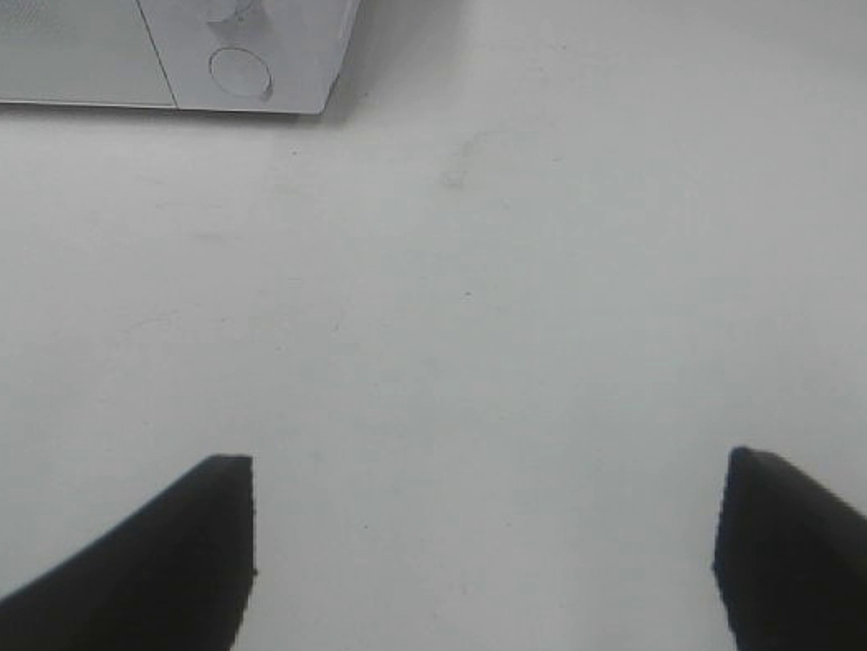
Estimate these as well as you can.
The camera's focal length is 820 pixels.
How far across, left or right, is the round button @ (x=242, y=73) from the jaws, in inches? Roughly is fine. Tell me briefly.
Around 5 inches left.

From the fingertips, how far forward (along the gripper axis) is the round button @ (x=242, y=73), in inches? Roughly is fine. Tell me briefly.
Estimated 16 inches.

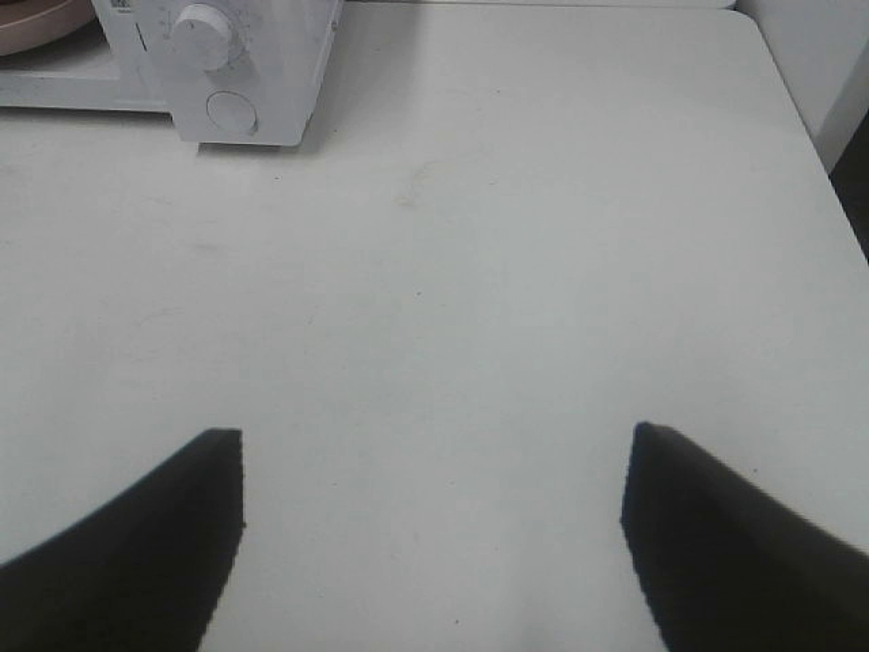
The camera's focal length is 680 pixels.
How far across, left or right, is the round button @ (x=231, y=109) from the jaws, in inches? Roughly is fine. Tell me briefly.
Around 5 inches left.

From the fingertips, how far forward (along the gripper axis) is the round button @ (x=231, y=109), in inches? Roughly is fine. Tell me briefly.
Estimated 16 inches.

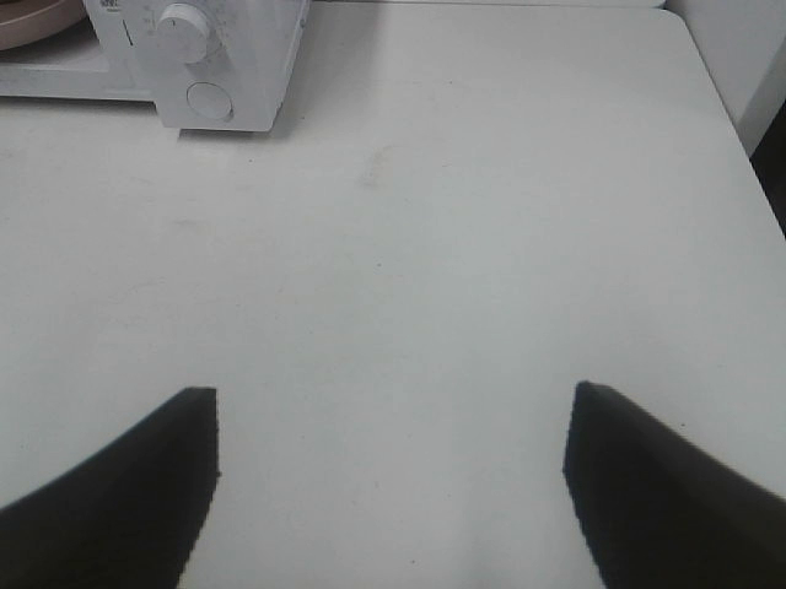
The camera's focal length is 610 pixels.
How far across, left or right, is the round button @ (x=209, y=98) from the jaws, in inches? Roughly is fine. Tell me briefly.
Around 5 inches left.

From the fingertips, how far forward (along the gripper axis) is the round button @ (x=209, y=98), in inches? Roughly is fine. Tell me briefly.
Estimated 16 inches.

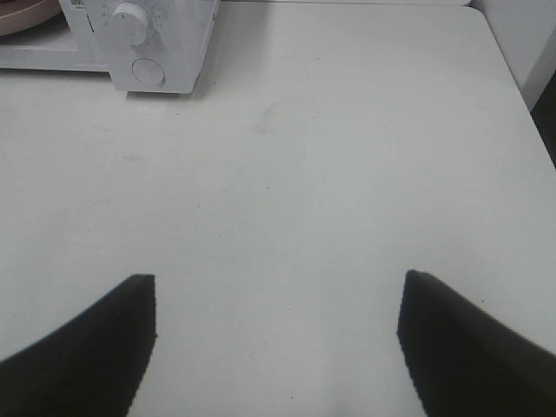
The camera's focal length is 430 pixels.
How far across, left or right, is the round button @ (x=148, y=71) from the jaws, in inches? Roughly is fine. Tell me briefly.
Around 5 inches left.

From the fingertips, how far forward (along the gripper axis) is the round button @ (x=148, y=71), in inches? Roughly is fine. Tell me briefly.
Estimated 16 inches.

